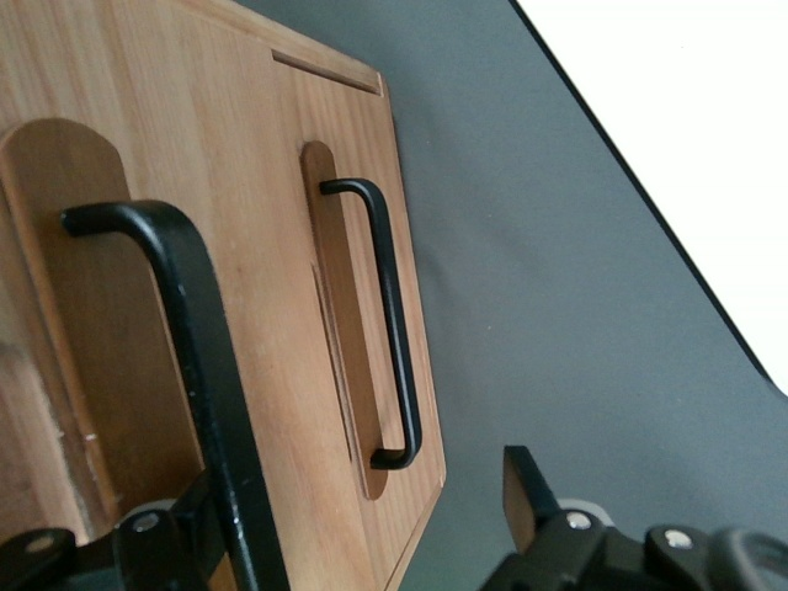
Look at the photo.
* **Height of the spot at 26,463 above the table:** 0.305 m
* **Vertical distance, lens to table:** 0.363 m
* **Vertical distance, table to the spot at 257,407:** 0.224 m
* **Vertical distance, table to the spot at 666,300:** 0.000 m
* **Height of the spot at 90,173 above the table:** 0.272 m
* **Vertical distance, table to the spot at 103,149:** 0.265 m
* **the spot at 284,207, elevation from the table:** 0.174 m
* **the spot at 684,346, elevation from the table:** 0.000 m
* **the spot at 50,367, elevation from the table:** 0.297 m
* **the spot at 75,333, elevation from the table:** 0.290 m
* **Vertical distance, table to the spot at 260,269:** 0.202 m
